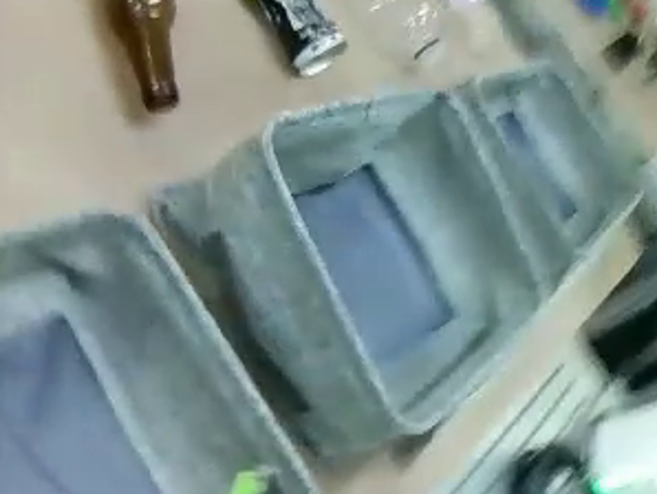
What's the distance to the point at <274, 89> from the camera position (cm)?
Estimated at 71.2 centimetres.
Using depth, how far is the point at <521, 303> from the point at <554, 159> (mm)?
Straight line: 374 millimetres.
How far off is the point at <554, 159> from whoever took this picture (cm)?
That's 101.2 centimetres.
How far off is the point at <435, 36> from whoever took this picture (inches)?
Somewhere near 39.0 inches.
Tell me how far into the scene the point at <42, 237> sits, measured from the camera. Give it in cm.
Estimated at 40.9 centimetres.
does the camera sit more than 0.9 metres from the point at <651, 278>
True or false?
true
